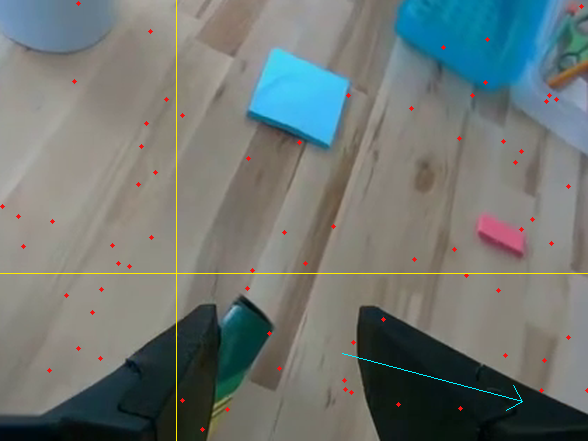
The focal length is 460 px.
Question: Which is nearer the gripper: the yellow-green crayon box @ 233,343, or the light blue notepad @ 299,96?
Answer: The yellow-green crayon box

